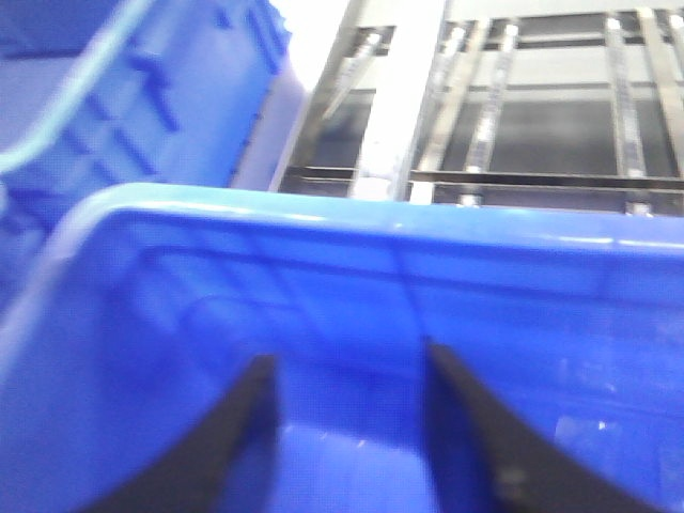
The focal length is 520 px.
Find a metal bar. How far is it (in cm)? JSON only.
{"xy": [402, 96], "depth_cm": 46.4}
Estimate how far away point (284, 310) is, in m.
0.283
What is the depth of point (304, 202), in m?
0.207
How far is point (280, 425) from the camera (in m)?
0.326
